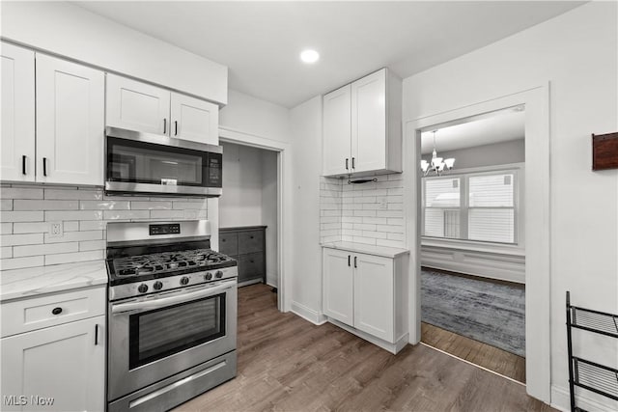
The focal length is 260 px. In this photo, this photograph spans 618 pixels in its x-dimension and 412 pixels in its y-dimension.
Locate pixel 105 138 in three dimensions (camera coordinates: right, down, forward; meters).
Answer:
(-1.45, -0.48, 1.85)

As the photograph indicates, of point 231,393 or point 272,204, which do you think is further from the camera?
point 272,204

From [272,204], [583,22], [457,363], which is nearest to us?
[583,22]

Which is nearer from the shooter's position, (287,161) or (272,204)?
(287,161)

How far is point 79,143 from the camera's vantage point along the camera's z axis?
1789mm

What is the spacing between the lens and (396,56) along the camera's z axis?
2.31 m

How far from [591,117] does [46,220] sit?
3.78 m

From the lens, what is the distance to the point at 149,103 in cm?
206

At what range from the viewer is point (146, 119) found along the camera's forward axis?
6.73 feet

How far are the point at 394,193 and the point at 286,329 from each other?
1946mm

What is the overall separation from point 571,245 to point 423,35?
1856 mm

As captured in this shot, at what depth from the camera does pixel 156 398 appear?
67.9 inches

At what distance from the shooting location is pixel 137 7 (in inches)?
69.4

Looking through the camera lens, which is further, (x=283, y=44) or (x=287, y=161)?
(x=287, y=161)

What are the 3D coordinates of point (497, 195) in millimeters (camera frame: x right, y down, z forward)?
(3690, -208, 5074)

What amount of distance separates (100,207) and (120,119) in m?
0.71

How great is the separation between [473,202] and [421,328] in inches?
138

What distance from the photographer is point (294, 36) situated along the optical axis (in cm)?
204

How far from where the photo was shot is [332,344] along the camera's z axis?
262 centimetres

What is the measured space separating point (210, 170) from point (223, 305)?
113 cm

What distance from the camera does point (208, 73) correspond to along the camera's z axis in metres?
2.37

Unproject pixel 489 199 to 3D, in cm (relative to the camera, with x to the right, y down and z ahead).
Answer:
(358, -13, 516)

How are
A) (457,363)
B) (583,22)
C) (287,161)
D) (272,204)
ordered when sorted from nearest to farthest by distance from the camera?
1. (583,22)
2. (457,363)
3. (287,161)
4. (272,204)
